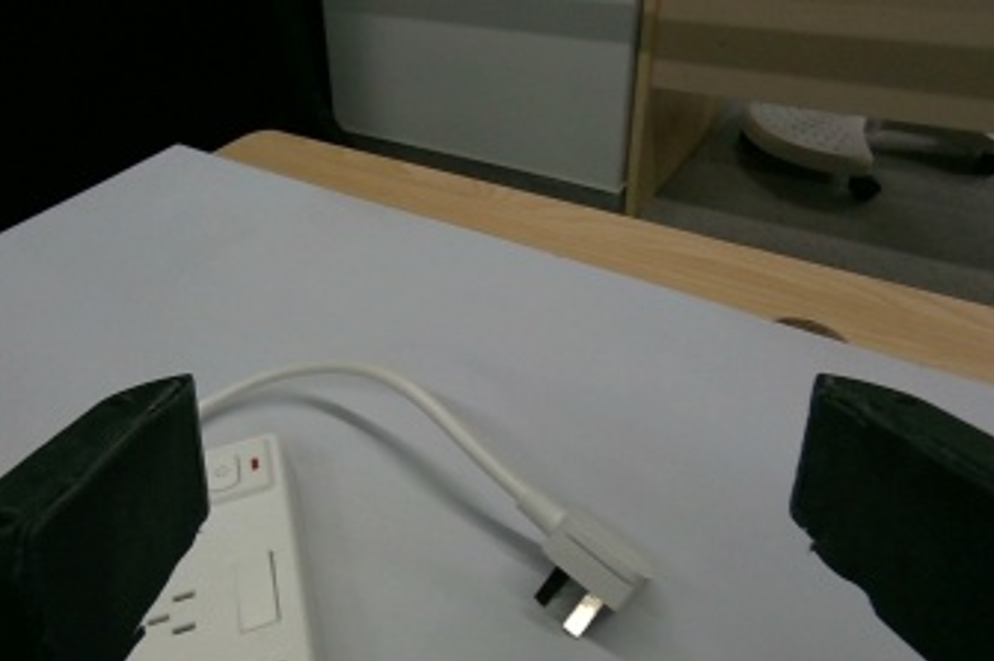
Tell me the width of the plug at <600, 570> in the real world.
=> about 31 millimeters
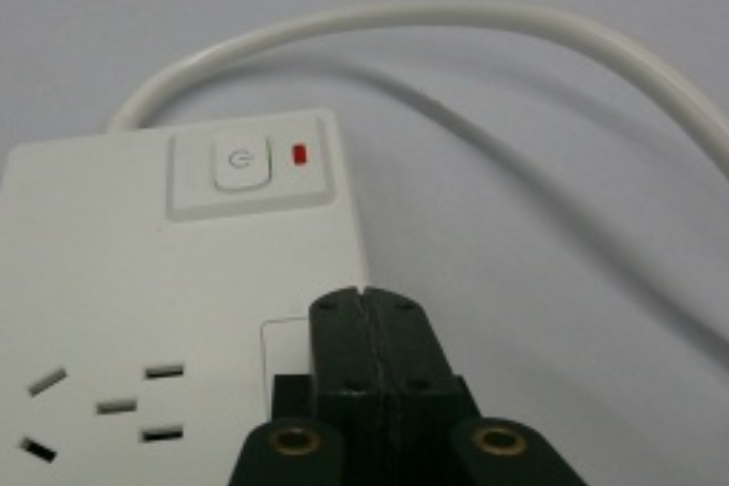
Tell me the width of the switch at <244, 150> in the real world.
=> about 13 millimeters
